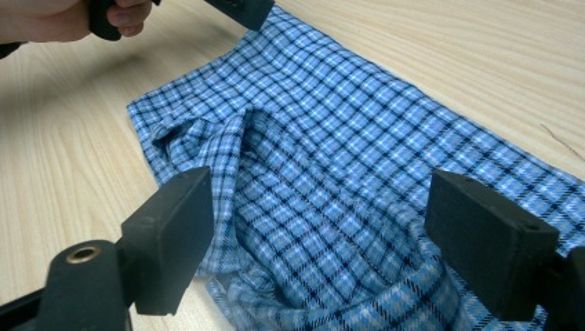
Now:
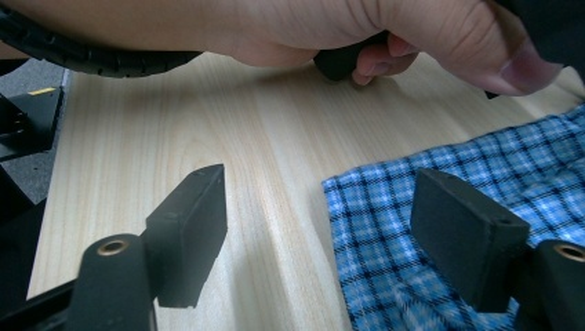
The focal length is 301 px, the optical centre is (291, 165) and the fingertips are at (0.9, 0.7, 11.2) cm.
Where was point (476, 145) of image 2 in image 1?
[211, 67]
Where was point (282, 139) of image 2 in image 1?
[111, 98]
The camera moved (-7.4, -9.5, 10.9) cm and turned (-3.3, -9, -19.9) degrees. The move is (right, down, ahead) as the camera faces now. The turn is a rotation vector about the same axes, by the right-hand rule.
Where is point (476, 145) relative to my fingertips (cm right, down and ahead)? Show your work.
In image 1: (211, 67)
Lens distortion: small
Corrected for the turn = (211, 67) rotated by (3.3, 9, 19.9) degrees = (299, 36)
Shift in x = 299 − 476 = -177 px
Pixels from centre = 299 − 291 = 8 px
Depth = (focal length × move right − pixels from centre × move ahead) / shift = (301 × (-7.4) − 8 × 10.9) / (-177) = (-2227.4 − 87.2) / (-177) = -2314.6 / (-177) = 13.1 cm
Right of the camera = (x − centre x) × depth / focal length = (476 − 291) × 13.1 / 301 = 8.1 cm
Down from the camera = (y − centre y) × depth / focal length = (145 − 165) × 13.1 / 301 = -0.9 cm
From the fingertips = (right, down, depth) − fingertips = (8.1, -0.9, 13.1) − (0.9, 0.7, 11.2) = (7.2, -1.6, 1.9) cm
Between the fingers? no
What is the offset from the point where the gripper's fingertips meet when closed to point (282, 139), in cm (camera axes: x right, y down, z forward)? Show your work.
In image 1: (111, 98)
Lens distortion: small
Corrected for the turn = (111, 98) rotated by (3.3, 9, 19.9) degrees = (200, 38)
Shift in y = 38 − 139 = -101 px
Pixels from centre = 38 − 165 = -127 px
Depth = (focal length × move down − pixels from centre × move ahead) / shift = (301 × (-9.5) − (-127) × 10.9) / (-101) = (-2859.5 − (-1384.3)) / (-101) = -1475.2 / (-101) = 14.6 cm
Right of the camera = (x − centre x) × depth / focal length = (282 − 291) × 14.6 / 301 = -0.4 cm
Down from the camera = (y − centre y) × depth / focal length = (139 − 165) × 14.6 / 301 = -1.3 cm
From the fingertips = (right, down, depth) − fingertips = (-0.4, -1.3, 14.6) − (0.9, 0.7, 11.2) = (-1.3, -2.0, 3.4) cm
Between the fingers? no
